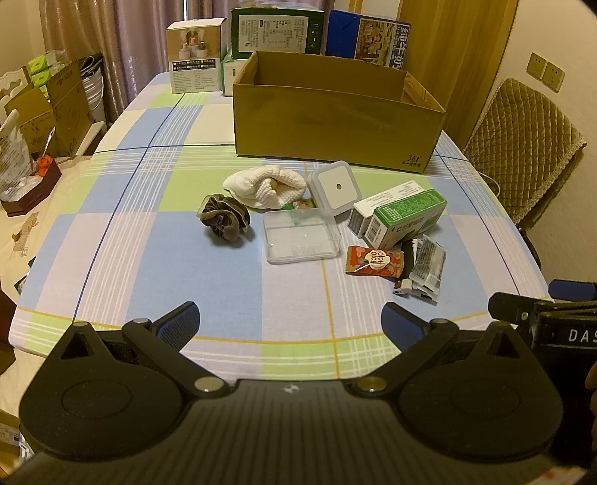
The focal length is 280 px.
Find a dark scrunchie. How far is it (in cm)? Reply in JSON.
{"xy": [223, 218], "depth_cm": 29.8}
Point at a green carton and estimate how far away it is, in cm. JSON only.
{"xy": [404, 218], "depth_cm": 30.3}
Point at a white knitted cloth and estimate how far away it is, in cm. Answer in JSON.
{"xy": [265, 186], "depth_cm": 33.6}
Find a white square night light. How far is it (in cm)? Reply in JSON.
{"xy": [333, 184], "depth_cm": 35.2}
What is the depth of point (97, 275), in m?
0.277
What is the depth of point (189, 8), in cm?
101.2
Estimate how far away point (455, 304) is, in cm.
29.6
